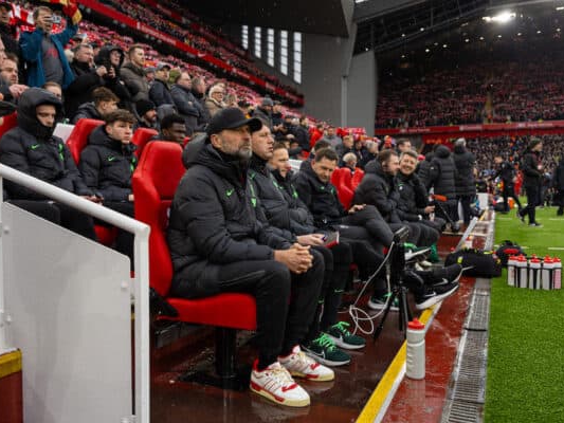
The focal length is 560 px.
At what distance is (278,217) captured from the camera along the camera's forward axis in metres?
3.62

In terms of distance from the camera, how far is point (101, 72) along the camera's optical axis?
5463mm

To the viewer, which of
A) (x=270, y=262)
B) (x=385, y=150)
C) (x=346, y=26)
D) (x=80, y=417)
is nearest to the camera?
(x=80, y=417)

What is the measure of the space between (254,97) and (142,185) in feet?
73.9

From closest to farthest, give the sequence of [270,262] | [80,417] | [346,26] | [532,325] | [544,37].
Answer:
1. [80,417]
2. [270,262]
3. [532,325]
4. [346,26]
5. [544,37]

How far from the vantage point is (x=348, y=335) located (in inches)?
144

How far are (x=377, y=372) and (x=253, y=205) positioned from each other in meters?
1.18

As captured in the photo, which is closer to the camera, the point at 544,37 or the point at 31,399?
the point at 31,399

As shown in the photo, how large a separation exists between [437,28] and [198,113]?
81.2 ft

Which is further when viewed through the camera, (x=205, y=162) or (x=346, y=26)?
(x=346, y=26)

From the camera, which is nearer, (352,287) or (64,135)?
(64,135)

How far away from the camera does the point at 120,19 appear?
62.9 ft

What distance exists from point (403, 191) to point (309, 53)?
80.9 feet

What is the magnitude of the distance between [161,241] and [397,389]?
1431 mm

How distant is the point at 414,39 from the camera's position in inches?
1156

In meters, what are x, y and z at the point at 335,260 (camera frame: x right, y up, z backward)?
(0.33, -0.30, -3.39)

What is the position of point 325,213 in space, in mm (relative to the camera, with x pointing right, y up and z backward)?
(365, -13, -4701)

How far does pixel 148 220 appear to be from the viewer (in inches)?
108

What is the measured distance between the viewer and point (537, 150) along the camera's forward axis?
1055cm

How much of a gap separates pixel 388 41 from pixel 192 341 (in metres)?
28.0

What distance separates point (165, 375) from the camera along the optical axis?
297 centimetres

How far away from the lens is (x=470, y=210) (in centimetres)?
1108

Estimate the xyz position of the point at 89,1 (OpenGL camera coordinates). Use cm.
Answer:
(-608, 663, -1742)
